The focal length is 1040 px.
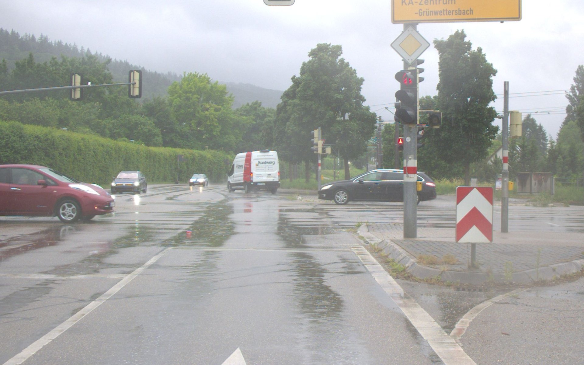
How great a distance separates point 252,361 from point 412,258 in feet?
21.3

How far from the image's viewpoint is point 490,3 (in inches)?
819

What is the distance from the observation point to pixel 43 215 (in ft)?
89.8

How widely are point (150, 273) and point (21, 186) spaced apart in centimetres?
1362

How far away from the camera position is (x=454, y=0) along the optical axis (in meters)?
20.9

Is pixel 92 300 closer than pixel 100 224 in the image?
Yes

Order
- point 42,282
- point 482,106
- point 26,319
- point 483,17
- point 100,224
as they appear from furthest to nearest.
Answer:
1. point 482,106
2. point 100,224
3. point 483,17
4. point 42,282
5. point 26,319

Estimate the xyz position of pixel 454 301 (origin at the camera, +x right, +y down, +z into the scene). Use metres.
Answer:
(2.20, 1.62, 13.92)

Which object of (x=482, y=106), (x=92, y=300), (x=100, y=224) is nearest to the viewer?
(x=92, y=300)

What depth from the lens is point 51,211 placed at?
27.3 m

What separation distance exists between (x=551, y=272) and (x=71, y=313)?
21.7 ft

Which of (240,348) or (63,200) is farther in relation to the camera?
(63,200)

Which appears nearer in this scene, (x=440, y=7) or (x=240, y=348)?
(x=240, y=348)

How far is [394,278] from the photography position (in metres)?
14.0

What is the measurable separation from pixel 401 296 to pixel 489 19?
8708 millimetres

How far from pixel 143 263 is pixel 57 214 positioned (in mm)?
12249

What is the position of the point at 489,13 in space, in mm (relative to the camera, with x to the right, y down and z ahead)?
(3990, -3285, 20803)

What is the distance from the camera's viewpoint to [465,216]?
14.0m

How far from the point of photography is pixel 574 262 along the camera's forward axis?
15.6 metres

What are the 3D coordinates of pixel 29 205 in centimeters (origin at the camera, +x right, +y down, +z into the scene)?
(-682, 70, 2732)

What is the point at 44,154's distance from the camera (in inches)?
2564

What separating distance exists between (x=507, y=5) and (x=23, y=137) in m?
46.8

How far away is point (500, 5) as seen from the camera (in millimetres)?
20782
